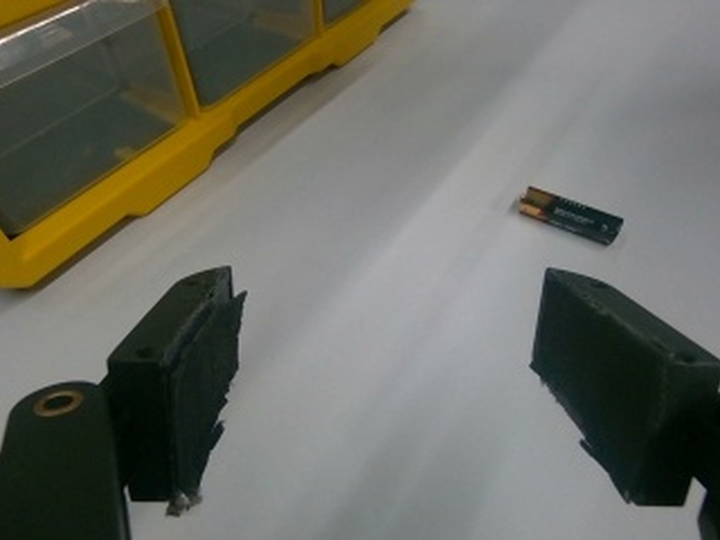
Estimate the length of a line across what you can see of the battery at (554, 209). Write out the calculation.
Actual size ≈ 5.0 cm
Edges: (520, 197), (617, 233)
Size in pixels = √((617 - 520)² + (233 - 197)²) = 103 px
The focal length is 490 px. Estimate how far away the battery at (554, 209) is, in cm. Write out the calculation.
Distance from the camera = focal length × actual size / size in pixels = 490 × 5.0 / 103 = 23.8 cm
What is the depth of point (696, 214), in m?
0.26
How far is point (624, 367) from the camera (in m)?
0.08
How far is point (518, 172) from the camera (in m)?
0.29
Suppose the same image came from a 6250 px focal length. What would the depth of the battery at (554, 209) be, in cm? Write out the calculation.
Distance from the camera = focal length × actual size / size in pixels = 6250 × 5.0 / 103 = 303.4 cm
